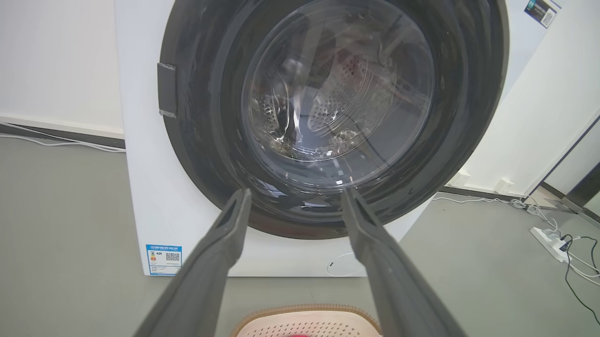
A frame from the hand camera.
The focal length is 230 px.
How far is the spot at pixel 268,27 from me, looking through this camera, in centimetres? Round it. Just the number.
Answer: 30
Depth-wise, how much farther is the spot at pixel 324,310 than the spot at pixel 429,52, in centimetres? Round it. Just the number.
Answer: 14
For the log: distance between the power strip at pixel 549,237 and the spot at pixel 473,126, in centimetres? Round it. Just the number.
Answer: 166
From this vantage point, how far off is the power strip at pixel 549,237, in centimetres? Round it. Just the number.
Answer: 135
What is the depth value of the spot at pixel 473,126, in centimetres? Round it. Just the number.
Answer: 39
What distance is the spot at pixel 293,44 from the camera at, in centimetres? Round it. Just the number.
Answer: 32
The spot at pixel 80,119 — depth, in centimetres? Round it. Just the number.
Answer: 100
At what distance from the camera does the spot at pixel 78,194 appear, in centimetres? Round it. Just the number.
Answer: 72
